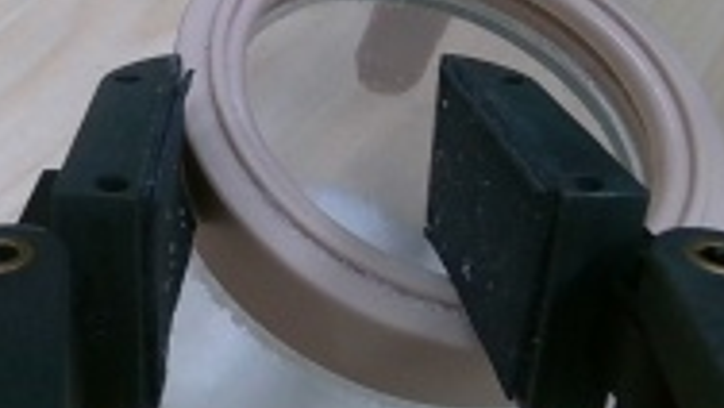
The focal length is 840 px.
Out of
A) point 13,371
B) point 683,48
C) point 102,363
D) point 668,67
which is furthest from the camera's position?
point 683,48

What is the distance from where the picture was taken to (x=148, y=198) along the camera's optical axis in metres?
0.076

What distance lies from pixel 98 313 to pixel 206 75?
36 mm

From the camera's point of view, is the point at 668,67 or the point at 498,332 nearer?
the point at 498,332

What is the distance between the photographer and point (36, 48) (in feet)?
0.718

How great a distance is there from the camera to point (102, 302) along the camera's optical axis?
0.250ft

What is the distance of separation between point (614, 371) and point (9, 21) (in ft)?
0.648

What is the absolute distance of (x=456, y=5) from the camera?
0.439ft

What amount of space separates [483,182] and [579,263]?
0.046ft

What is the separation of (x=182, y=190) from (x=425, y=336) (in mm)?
31

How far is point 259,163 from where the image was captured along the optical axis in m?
0.094

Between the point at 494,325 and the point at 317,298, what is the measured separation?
1.8 cm

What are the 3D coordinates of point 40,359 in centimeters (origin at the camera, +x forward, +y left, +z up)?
(5.9, 2.3, -1.1)

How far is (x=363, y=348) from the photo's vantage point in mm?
94

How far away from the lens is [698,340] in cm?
6.6

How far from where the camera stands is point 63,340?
62 mm

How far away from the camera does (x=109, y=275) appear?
75 mm

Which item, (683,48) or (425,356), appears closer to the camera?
(425,356)

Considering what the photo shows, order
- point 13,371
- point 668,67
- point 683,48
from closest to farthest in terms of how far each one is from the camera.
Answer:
1. point 13,371
2. point 668,67
3. point 683,48

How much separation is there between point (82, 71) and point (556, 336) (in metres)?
0.174

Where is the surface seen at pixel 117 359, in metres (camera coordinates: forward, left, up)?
(0.078, 0.023, -0.015)

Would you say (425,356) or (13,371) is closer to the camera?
(13,371)

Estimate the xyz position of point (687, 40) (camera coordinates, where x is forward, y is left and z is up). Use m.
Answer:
(0.291, -0.108, 0.055)
